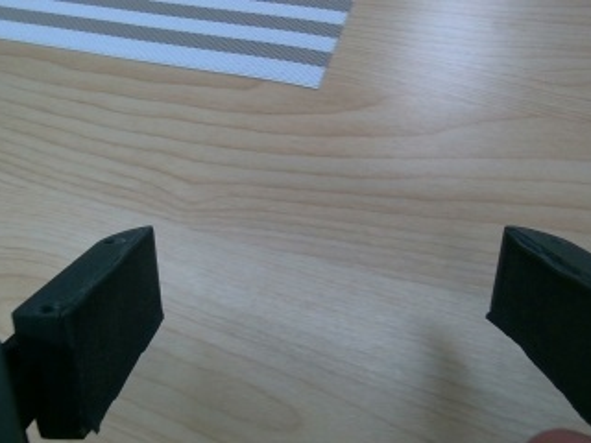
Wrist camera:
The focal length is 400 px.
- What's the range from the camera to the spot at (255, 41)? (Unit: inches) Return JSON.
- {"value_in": 7.7}
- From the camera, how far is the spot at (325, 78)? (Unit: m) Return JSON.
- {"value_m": 0.179}
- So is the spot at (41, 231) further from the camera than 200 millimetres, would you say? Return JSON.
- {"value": false}
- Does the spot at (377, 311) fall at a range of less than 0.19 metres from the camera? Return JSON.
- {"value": true}
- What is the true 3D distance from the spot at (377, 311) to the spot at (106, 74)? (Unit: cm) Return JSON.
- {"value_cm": 16.1}
